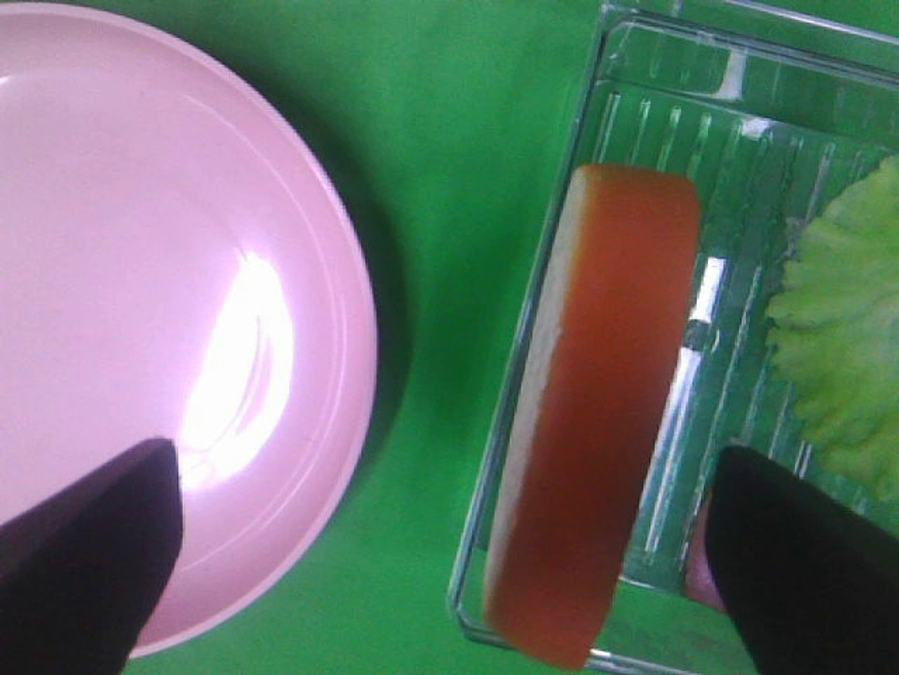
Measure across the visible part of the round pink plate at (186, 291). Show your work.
Actual size ≈ 18.1 cm
Edge pixels: (188, 47), (188, 637)
Size in pixels = 637 − 47 = 590 px
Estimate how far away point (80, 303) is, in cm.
24.3
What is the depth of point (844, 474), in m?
0.22
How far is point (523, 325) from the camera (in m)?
0.23
